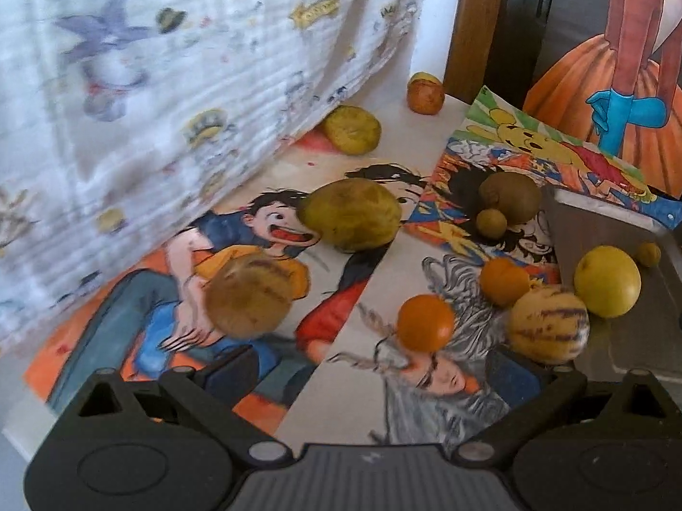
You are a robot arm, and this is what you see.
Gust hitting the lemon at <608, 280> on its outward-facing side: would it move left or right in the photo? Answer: Left.
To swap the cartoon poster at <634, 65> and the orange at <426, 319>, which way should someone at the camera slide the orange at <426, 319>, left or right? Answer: Right.
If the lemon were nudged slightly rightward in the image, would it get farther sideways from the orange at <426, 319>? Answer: Yes.
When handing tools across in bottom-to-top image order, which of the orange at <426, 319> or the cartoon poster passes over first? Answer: The orange.
